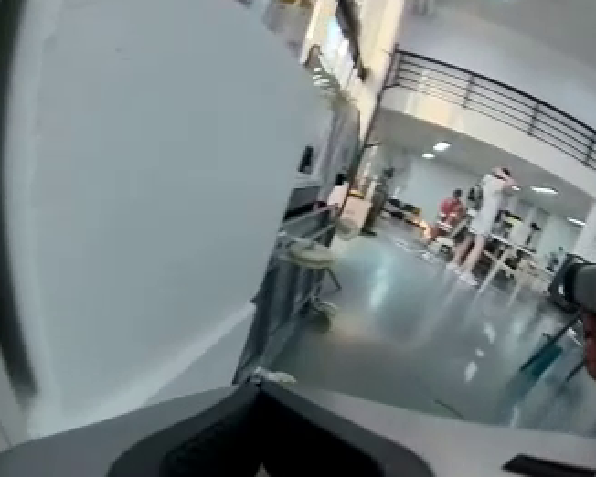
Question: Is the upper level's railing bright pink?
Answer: No, the railing is dark.

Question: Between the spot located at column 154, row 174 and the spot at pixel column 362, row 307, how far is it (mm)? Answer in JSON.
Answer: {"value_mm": 1966}

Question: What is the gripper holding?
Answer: Nothing visible

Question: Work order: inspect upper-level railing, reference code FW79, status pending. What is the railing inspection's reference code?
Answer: The reference code is FW79.

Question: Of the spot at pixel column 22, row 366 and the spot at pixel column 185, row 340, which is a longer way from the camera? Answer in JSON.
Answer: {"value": "spot at pixel column 185, row 340"}

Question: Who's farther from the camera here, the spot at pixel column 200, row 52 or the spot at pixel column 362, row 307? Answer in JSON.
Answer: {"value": "spot at pixel column 362, row 307"}

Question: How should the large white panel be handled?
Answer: Move slowly near it and avoid scraping or bumping its surface.

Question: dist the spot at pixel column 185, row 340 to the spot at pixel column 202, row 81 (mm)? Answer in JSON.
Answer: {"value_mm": 384}

